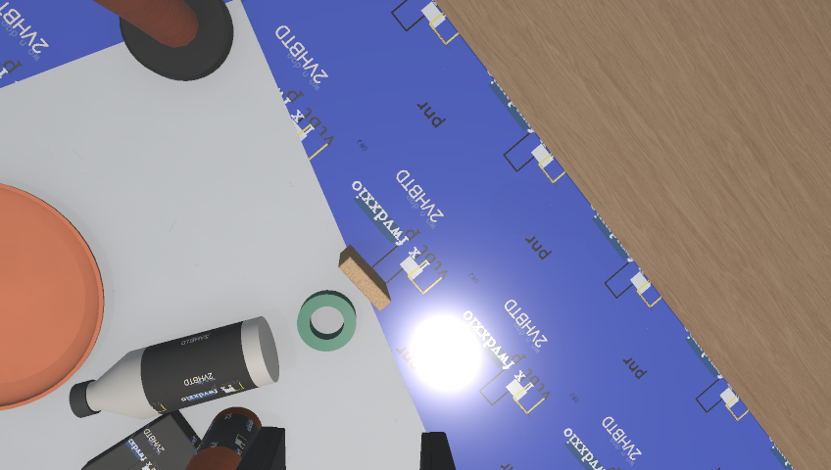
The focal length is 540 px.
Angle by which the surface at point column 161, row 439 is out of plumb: 90°
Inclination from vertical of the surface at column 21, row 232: 90°
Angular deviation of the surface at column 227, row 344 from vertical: 49°
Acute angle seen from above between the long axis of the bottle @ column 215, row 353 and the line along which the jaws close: 16°
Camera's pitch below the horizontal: 81°
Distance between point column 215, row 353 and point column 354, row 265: 14.3 centimetres
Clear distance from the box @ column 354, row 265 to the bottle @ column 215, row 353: 8.9 centimetres
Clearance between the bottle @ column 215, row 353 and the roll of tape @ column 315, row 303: 2.7 centimetres
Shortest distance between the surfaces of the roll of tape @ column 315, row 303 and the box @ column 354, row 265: 2.4 centimetres
